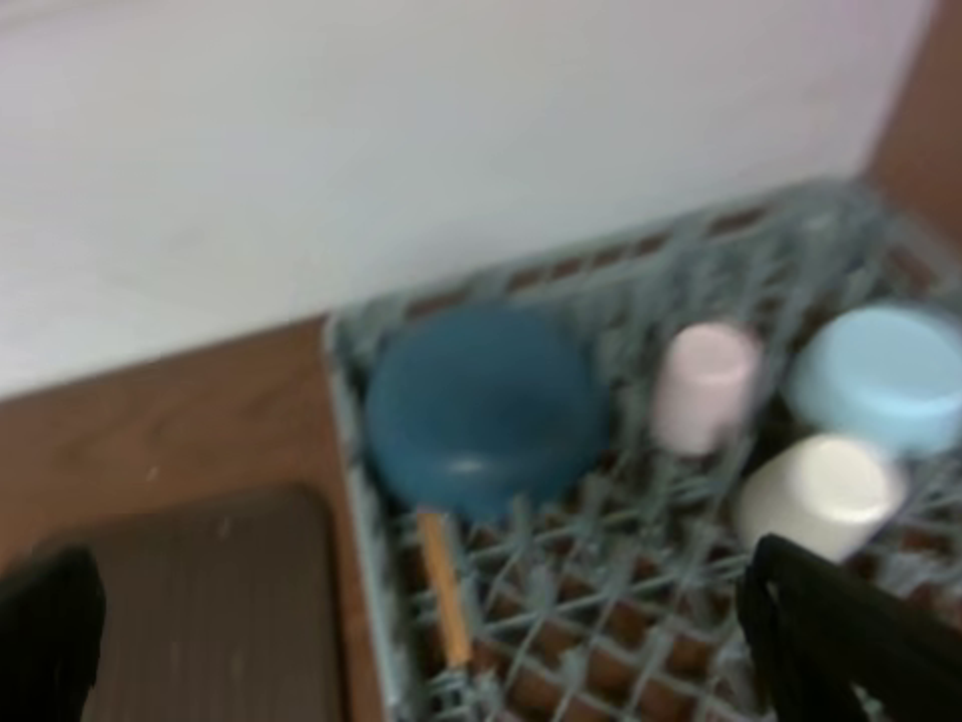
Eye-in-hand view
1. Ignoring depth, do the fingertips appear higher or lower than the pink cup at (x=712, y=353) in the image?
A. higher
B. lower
B. lower
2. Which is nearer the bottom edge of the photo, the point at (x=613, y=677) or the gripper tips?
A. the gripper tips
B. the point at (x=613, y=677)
B. the point at (x=613, y=677)
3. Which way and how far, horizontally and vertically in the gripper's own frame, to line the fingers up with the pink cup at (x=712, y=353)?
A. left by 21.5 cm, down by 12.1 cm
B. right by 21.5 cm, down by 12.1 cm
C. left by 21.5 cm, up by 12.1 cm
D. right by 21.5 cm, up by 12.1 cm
B. right by 21.5 cm, down by 12.1 cm
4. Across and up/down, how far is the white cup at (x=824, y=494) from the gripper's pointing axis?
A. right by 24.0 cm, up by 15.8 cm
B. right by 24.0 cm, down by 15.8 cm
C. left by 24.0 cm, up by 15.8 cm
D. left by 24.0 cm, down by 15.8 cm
B. right by 24.0 cm, down by 15.8 cm
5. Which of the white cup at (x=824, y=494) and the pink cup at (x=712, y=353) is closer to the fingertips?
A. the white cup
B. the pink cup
A. the white cup
